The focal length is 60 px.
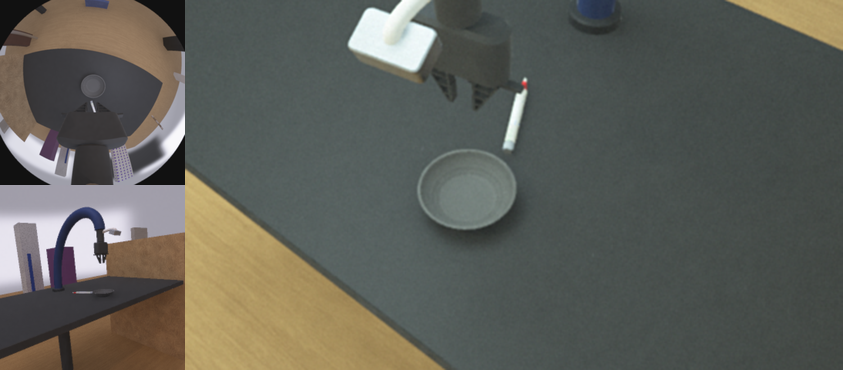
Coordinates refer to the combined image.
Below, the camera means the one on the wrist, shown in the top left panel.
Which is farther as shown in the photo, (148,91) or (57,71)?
(148,91)

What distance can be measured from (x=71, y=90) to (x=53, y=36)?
3.772ft

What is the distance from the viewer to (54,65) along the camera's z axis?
11.47 inches

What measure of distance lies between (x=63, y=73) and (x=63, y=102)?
19.3 centimetres

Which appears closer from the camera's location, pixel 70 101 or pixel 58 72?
pixel 58 72

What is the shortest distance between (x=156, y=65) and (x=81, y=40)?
1.642 meters

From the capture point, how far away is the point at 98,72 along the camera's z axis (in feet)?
1.038

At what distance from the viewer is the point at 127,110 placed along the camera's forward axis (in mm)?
419

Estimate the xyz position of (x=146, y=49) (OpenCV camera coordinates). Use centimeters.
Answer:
(107.7, -86.1, 69.3)

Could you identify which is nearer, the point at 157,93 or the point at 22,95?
the point at 22,95

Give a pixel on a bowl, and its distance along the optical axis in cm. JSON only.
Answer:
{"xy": [93, 86], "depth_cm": 34.1}

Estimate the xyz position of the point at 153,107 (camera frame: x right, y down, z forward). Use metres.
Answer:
(1.879, 0.453, 1.252)

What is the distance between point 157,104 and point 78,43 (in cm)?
260.4

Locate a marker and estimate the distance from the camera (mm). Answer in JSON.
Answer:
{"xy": [92, 106], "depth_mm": 380}

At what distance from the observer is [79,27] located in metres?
0.609

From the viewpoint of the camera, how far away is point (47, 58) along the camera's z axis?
10.70 inches

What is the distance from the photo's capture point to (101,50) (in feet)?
2.573

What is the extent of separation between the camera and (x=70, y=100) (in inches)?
14.94

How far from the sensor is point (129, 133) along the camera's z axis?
1.909 feet
